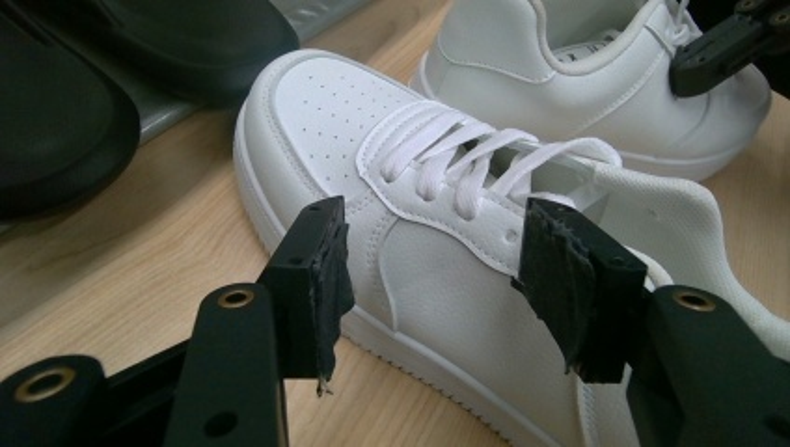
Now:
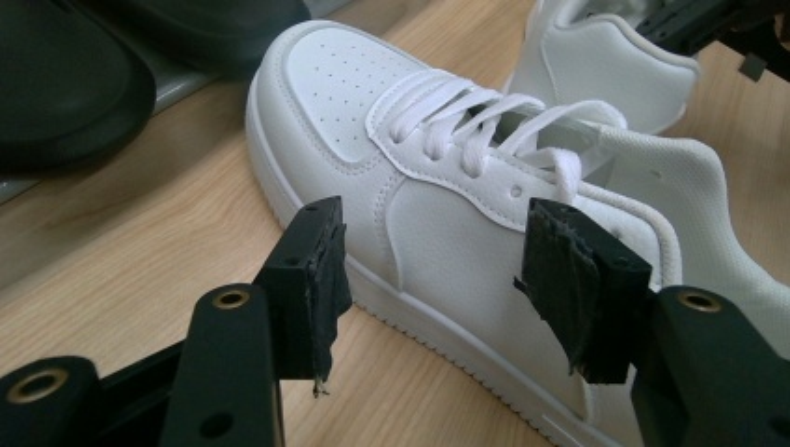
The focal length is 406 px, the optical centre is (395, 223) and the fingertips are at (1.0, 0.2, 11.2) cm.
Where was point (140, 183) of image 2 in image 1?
[126, 219]
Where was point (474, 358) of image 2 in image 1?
[470, 395]
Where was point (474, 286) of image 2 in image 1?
[468, 327]
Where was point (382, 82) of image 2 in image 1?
[373, 116]
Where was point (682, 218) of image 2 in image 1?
[679, 258]
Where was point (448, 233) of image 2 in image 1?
[442, 276]
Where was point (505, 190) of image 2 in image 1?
[500, 234]
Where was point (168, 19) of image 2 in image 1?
[151, 49]
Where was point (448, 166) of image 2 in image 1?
[441, 208]
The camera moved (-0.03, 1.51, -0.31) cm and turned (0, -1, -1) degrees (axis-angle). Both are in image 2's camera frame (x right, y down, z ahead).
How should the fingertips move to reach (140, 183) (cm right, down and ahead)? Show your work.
Match in image 1: (126, 219)
Lens distortion: small
Corrected for the turn = (126, 219) rotated by (0, 1, 1) degrees = (136, 214)
Parallax in y = 214 - 183 = 31 px
Pixels from centre = 214 - 223 = -9 px
Depth = (focal length * move down - pixels from centre * move ahead) / parallax = (406 * 1.51 - (-9) * (-0.31)) / 31 = (613.06 - 2.79) / 31 = 610.27 / 31 = 19.7 cm
Right of the camera = (x - centre x) * depth / focal length = (140 - 395) * 19.7 / 406 = -12.4 cm
Down from the camera = (y - centre y) * depth / focal length = (183 - 223) * 19.7 / 406 = -1.9 cm
From the fingertips = (right, down, depth) - fingertips = (-12.4, -1.9, 19.7) - (1.0, 0.2, 11.2) = (-13.4, -2.1, 8.5) cm
Would the fingertips close on that exact spot? no
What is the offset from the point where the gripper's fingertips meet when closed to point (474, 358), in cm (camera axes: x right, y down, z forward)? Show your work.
Match in image 1: (470, 395)
Lens distortion: small
Corrected for the turn = (470, 395) rotated by (0, 1, 1) degrees = (474, 397)
Parallax in y = 397 - 358 = 39 px
Pixels from centre = 397 - 223 = 174 px
Depth = (focal length * move down - pixels from centre * move ahead) / parallax = (406 * 1.51 - 174 * (-0.31)) / 39 = (613.06 - (-53.94)) / 39 = 667 / 39 = 17.1 cm
Right of the camera = (x - centre x) * depth / focal length = (474 - 395) * 17.1 / 406 = 3.3 cm
Down from the camera = (y - centre y) * depth / focal length = (358 - 223) * 17.1 / 406 = 5.7 cm
From the fingertips = (right, down, depth) - fingertips = (3.3, 5.7, 17.1) - (1.0, 0.2, 11.2) = (2.3, 5.5, 5.9) cm
Would the fingertips close on that exact spot? no
